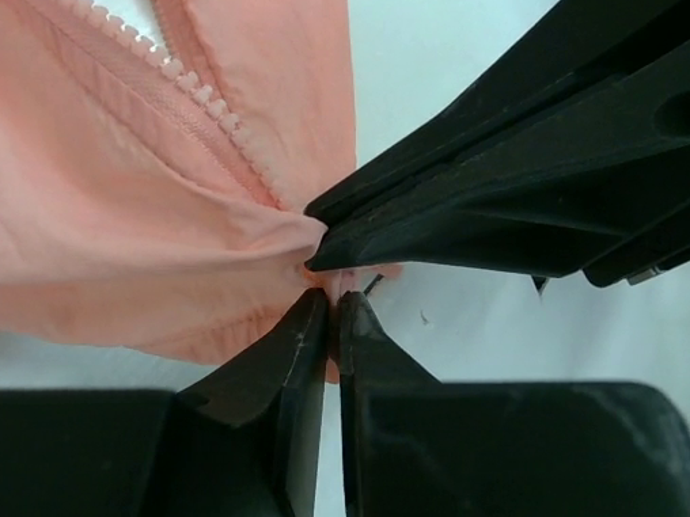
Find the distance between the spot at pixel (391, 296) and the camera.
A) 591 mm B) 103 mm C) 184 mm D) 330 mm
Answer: D) 330 mm
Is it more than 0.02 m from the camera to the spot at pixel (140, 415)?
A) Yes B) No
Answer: A) Yes
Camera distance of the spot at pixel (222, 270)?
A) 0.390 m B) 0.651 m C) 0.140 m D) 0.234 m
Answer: C) 0.140 m
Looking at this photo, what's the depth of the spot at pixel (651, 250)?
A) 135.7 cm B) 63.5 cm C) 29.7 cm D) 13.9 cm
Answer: D) 13.9 cm
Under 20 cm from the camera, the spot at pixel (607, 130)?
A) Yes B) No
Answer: A) Yes
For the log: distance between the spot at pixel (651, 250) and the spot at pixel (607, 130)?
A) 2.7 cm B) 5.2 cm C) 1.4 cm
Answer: B) 5.2 cm
